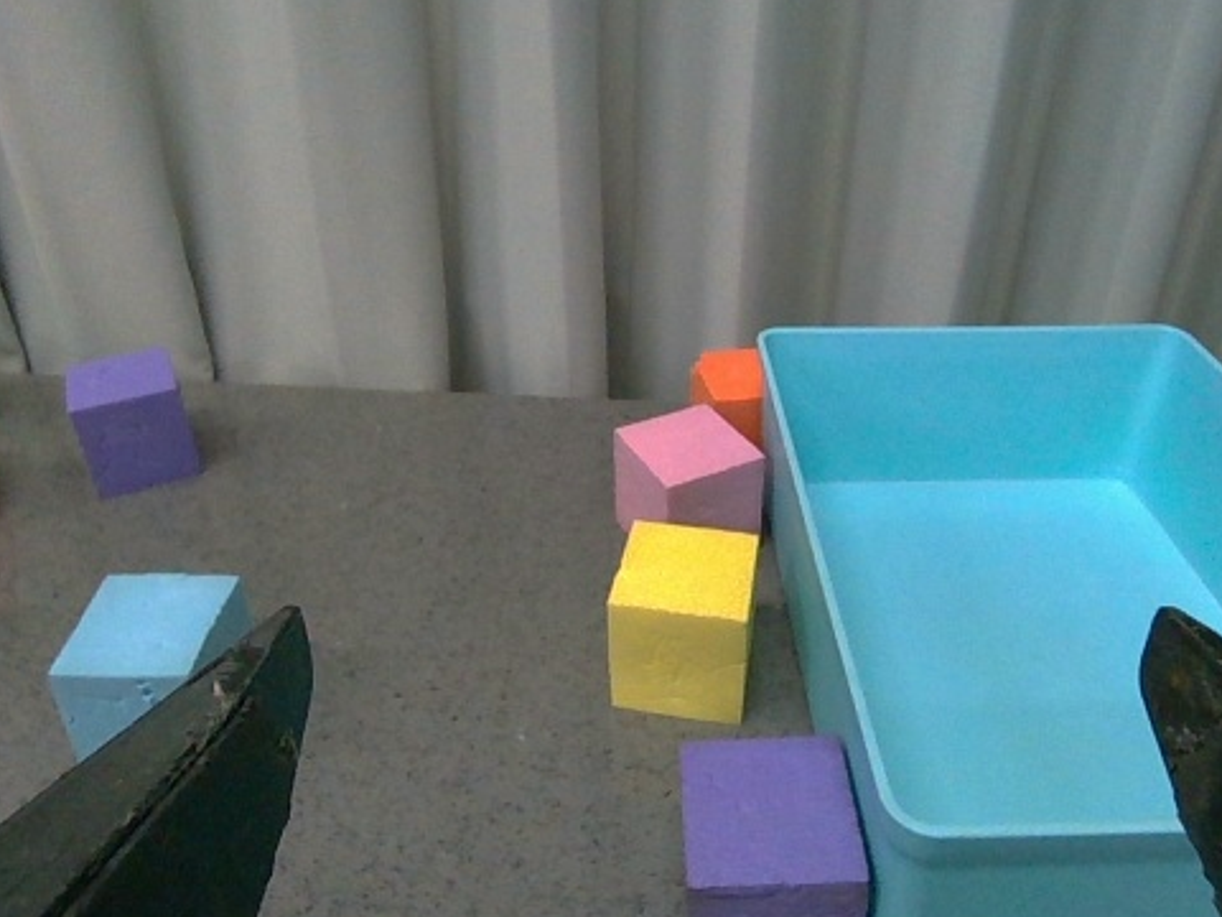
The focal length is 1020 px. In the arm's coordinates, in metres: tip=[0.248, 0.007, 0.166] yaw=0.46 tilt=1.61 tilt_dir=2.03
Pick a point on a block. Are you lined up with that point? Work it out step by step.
Block: pixel (777, 872)
Going straight down, the gripper lands: below the picture
Error right in the picture ≈ 0.036 m
Error up in the picture ≈ 0.138 m
Picture right, in the arm's axes = (cos(yaw), sin(yaw)) = (cos(0.46), sin(0.46)) = (0.896, 0.444)
Picture up, in the arm's axes = (-sin(yaw), cos(yaw)) = (-0.444, 0.896)
Move = error right × picture right + error up × picture up = 0.036 × (0.896, 0.444) + 0.138 × (-0.444, 0.896) = (-0.029, 0.140) m
Target = tip + move = (0.248, 0.007) + (-0.029, 0.140) = (0.219, 0.147) m
Distance to move = √((-0.029)² + 0.140²) = 0.143 m
Lined up (within 0.02 m)? 0.143 ≥ 0.02, so no
